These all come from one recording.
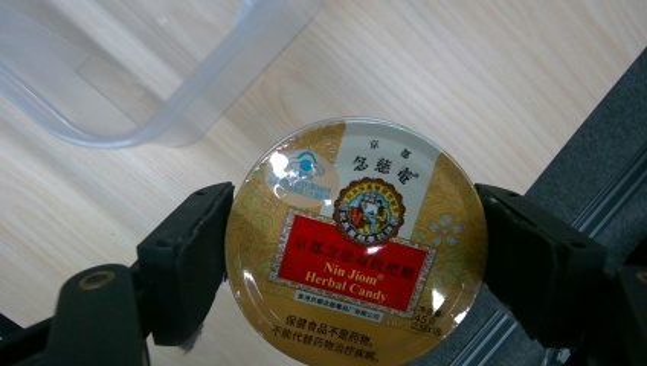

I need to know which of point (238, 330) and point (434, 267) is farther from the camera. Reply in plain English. Depth comparison of point (238, 330) and point (434, 267): the farther is point (238, 330).
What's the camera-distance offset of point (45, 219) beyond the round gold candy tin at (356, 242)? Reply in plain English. The additional distance from the camera to point (45, 219), beyond the round gold candy tin at (356, 242), is 0.15 metres.
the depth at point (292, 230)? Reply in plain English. Point (292, 230) lies at roughly 0.08 metres from the camera.
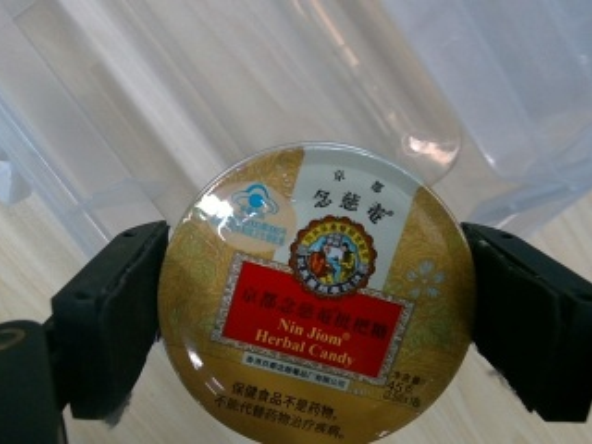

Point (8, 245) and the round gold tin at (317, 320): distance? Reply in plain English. Between point (8, 245) and the round gold tin at (317, 320), the distance is 0.22 metres.
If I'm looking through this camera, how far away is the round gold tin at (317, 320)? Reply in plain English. The round gold tin at (317, 320) lies at roughly 0.08 metres from the camera.
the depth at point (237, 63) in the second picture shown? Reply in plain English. The camera is separated from point (237, 63) in the second picture shown by 0.23 metres.
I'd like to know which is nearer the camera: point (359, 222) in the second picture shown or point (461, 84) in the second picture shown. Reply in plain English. Looking at point (359, 222) in the second picture shown and point (461, 84) in the second picture shown, the camera sits closer to point (359, 222) in the second picture shown.
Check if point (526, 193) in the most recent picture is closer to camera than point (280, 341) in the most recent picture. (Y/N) N
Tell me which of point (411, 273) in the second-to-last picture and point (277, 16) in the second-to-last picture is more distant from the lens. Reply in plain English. Of point (411, 273) in the second-to-last picture and point (277, 16) in the second-to-last picture, the more remote from the camera is point (277, 16) in the second-to-last picture.
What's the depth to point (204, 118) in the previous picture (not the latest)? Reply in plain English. From where the picture was taken, point (204, 118) in the previous picture (not the latest) is about 0.24 metres away.
